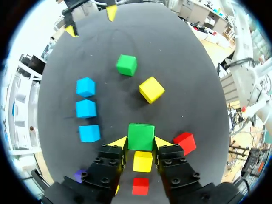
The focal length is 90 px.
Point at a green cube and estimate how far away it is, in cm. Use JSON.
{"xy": [141, 135], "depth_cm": 10.2}
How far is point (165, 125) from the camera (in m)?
0.162
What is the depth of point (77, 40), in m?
0.223
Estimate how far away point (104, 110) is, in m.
0.171
